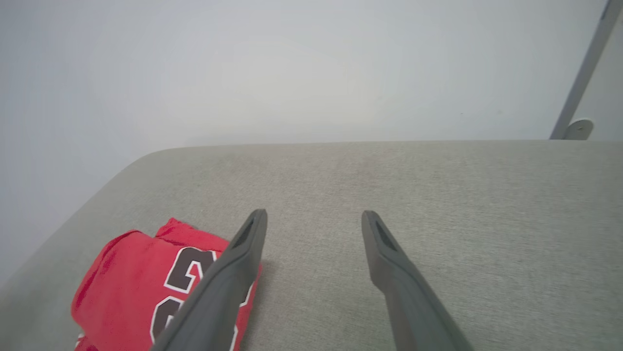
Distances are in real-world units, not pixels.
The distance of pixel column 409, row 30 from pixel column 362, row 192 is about 12.3in.
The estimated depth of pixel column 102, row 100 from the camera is 30.2in.
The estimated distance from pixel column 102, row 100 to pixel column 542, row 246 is 43.1in.
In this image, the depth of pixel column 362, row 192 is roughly 12.2in.
